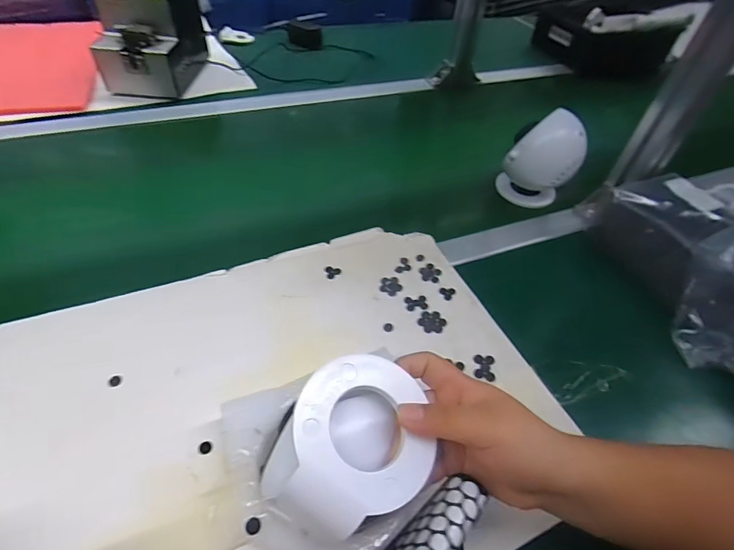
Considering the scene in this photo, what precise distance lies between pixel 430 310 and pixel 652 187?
0.338 m

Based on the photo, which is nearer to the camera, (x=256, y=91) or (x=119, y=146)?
(x=256, y=91)

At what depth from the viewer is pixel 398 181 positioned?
1.011 metres

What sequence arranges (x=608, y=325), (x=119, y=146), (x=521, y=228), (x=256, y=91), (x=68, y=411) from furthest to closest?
1. (x=119, y=146)
2. (x=256, y=91)
3. (x=521, y=228)
4. (x=608, y=325)
5. (x=68, y=411)

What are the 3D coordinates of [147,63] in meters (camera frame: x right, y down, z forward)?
(-0.358, -0.345, 0.677)

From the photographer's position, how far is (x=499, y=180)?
634mm

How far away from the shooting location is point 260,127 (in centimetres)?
110.1

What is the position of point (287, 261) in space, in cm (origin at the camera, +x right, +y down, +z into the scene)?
(-9.0, -1.6, 47.2)

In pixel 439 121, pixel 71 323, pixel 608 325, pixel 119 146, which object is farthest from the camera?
pixel 119 146

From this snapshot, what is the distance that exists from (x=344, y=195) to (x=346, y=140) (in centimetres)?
14.1

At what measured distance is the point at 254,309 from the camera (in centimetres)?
43.2

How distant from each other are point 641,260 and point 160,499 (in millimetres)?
544

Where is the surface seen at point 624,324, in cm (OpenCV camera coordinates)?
(33.0, 6.3, 53.1)

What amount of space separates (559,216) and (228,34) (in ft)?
2.644

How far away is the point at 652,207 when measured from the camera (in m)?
0.515

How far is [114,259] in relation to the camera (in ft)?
3.709

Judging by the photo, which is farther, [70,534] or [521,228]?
[521,228]

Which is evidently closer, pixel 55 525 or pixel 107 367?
pixel 55 525

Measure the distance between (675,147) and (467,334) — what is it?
0.374 meters

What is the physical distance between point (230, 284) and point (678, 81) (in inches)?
21.99

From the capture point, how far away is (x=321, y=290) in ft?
1.508

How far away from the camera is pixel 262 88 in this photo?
781 mm

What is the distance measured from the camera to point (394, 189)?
3.360ft
